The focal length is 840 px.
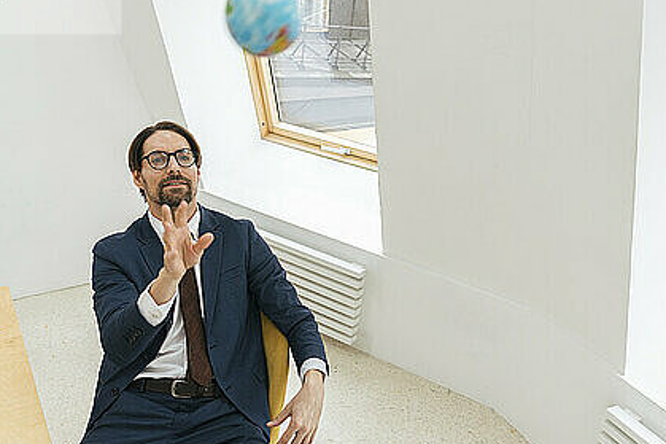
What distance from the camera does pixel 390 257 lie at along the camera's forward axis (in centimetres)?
325

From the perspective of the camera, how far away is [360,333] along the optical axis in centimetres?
351

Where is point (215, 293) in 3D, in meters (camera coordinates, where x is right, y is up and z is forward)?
(-0.31, -0.19, 2.24)

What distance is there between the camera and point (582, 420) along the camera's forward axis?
2614 millimetres

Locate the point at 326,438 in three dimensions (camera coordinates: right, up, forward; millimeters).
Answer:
(-22, -773, 3008)

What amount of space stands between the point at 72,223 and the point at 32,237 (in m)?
0.20

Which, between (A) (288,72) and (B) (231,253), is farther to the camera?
(A) (288,72)

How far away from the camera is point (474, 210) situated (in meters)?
2.83

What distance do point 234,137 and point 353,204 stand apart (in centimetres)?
81

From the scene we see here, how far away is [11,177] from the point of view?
13.0 feet

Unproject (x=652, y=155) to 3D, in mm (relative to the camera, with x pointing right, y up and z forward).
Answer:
(822, 172, 2150)

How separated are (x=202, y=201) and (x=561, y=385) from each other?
210 cm

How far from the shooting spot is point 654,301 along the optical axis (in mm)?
2399

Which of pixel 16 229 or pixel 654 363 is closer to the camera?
pixel 654 363

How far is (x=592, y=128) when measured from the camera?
223 centimetres

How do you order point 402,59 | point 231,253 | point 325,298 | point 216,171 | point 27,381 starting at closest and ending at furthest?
1. point 27,381
2. point 231,253
3. point 402,59
4. point 325,298
5. point 216,171

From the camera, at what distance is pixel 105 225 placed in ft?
14.2

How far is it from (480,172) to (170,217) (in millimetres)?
1113

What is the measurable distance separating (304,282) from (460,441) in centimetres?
99

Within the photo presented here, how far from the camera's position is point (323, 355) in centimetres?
218

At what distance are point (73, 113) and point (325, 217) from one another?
1349 millimetres

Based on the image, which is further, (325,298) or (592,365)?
(325,298)

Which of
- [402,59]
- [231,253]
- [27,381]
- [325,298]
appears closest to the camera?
[27,381]
